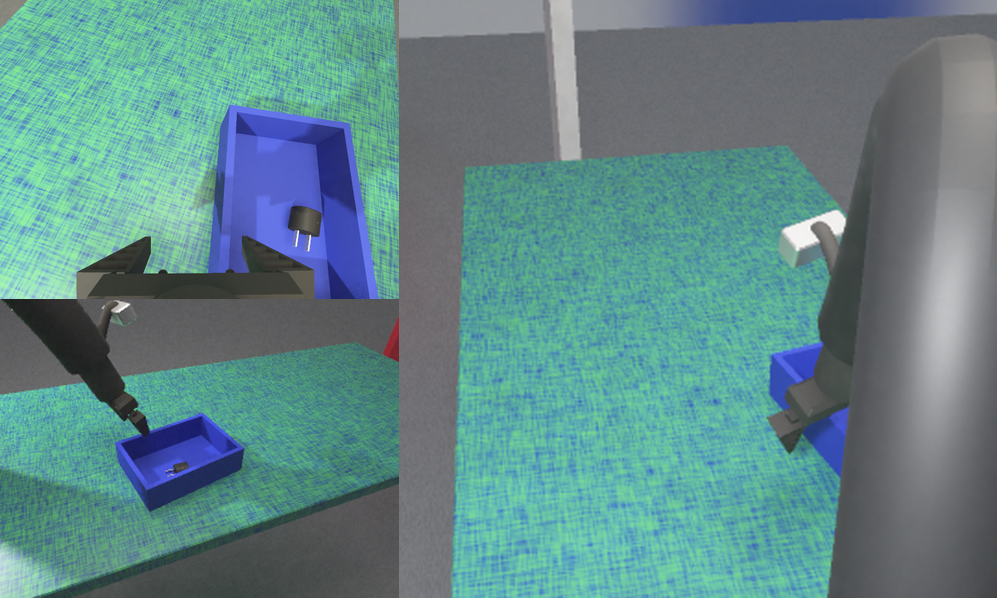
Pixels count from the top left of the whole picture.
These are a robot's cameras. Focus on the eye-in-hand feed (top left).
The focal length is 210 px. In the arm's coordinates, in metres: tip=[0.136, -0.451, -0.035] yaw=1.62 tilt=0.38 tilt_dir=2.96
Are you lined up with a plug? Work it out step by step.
Plug: at (304, 223)
Where the gripper would land: (191, 240)
Gap right in the picture ≈ 0.107 m
Gap up in the picture ≈ 0.015 m
Picture right, in the arm's axes = (cos(yaw), sin(yaw)) = (cos(1.62), sin(1.62)) = (-0.049, 0.999)
Picture up, in the arm's axes = (-sin(yaw), cos(yaw)) = (-0.999, -0.049)
Move = gap right · picture right + gap up · picture up = 0.107 · (-0.049, 0.999) + 0.015 · (-0.999, -0.049) = (-0.020, 0.106) m
Target = tip + move = (0.136, -0.451) + (-0.020, 0.106) = (0.116, -0.345) m
Length of the move = √((-0.020)² + 0.106²) = 0.108 m
Lined up (within 0.02 m)? 0.108 ≥ 0.02, so no
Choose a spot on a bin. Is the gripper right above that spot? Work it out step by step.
Bin: at (285, 179)
Where the gripper would land: (191, 240)
Gap right in the picture ≈ 0.109 m
Gap up in the picture ≈ 0.065 m
Picture right, in the arm's axes = (cos(yaw), sin(yaw)) = (cos(1.62), sin(1.62)) = (-0.049, 0.999)
Picture up, in the arm's axes = (-sin(yaw), cos(yaw)) = (-0.999, -0.049)
Move = gap right · picture right + gap up · picture up = 0.109 · (-0.049, 0.999) + 0.065 · (-0.999, -0.049) = (-0.070, 0.106) m
Target = tip + move = (0.136, -0.451) + (-0.070, 0.106) = (0.066, -0.345) m
Length of the move = √((-0.070)² + 0.106²) = 0.127 m
Lined up (within 0.02 m)? 0.127 ≥ 0.02, so no
